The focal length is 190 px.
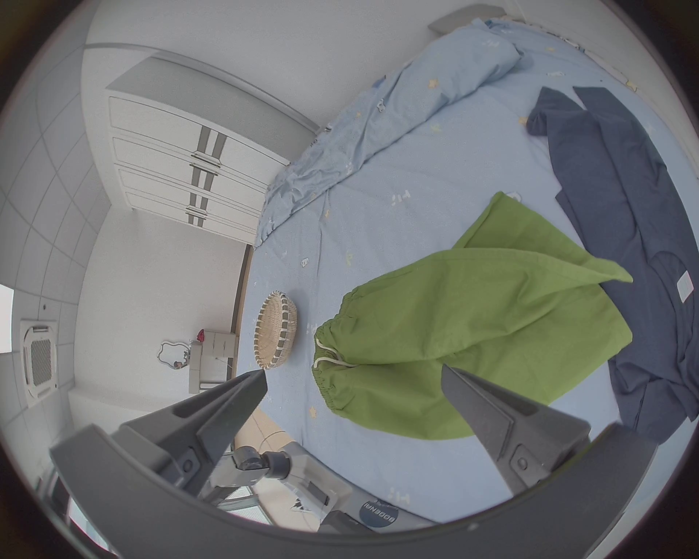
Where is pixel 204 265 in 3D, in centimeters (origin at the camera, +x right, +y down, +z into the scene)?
(-245.8, -24.2, 273.0)

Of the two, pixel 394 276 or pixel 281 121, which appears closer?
pixel 394 276

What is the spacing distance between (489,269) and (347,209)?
0.44 meters

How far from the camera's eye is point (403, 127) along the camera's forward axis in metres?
0.43

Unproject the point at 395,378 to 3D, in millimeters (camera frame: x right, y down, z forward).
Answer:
(74, 155, 272)

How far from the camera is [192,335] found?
249.6 centimetres

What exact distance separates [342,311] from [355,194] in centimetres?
35.9

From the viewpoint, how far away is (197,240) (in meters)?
2.64

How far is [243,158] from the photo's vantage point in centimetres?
107.9

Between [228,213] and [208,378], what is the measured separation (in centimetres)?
284.5

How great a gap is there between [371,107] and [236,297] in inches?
136.19

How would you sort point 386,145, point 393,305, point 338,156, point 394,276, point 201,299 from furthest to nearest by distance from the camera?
point 201,299
point 338,156
point 386,145
point 394,276
point 393,305

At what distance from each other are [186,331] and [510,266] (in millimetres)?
3749

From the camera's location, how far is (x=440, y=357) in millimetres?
257

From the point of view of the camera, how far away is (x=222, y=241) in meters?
2.93

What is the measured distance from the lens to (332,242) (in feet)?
1.87

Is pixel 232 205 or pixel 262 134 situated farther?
pixel 232 205

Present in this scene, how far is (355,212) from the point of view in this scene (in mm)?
524

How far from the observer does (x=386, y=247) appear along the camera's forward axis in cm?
41.2

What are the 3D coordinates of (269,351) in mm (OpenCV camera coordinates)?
(-303, 276, 669)

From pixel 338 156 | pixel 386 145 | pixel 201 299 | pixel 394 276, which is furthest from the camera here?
pixel 201 299

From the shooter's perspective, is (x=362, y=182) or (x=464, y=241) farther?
(x=362, y=182)

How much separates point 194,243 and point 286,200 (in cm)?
289.1
